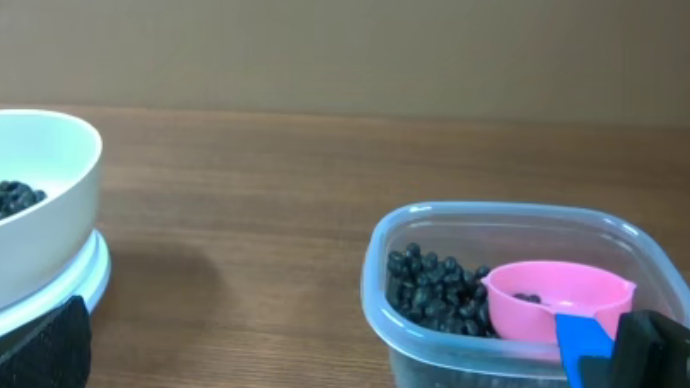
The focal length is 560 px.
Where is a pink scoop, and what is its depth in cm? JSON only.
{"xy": [579, 289], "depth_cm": 31.8}
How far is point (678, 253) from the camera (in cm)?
41.7
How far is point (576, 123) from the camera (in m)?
0.628
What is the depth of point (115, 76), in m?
0.644
